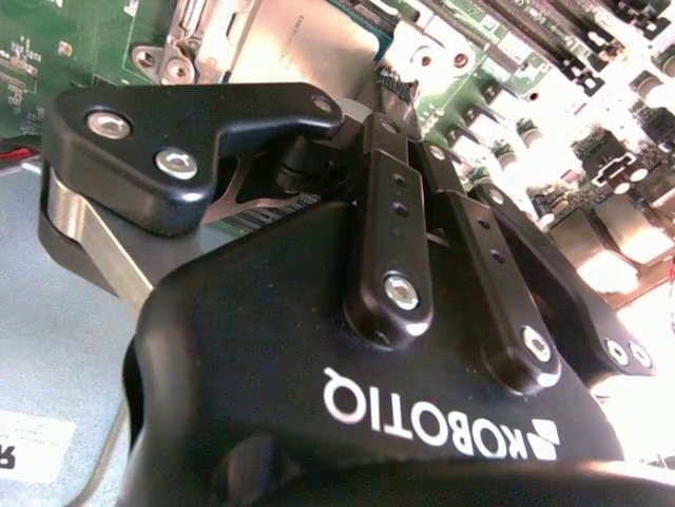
Prompt: In three-dimensional space, how far apart are point 268,269 and the motherboard at 590,106? In centimetres, please. Just the number.
Response: 15.0

Prompt: From this vantage point, how far off is the motherboard at 590,106? In centimetres, please. Just the number.
Response: 15.5

Prompt: How far is point 373,226 from me, looking through this camera? In centimetres, please. Just the number.
Response: 7.5

Prompt: From where the camera stands, is point 105,336 or point 59,442 closer?
Response: point 59,442

Prompt: What depth does the camera see point 268,269 at? In centimetres, please. Just the number.
Response: 6.4

